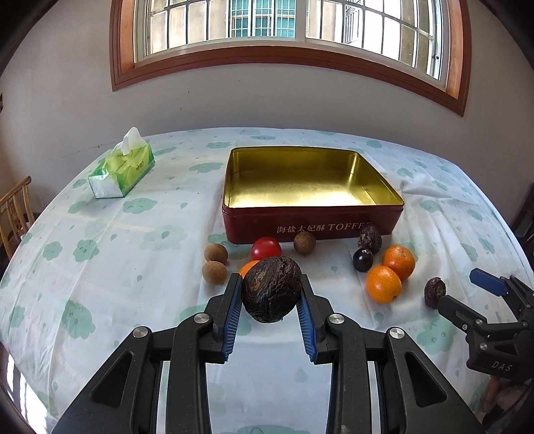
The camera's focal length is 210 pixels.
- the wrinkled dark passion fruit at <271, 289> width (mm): 31
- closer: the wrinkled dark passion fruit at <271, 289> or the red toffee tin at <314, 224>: wrinkled dark passion fruit
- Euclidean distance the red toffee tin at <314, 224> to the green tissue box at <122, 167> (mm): 349
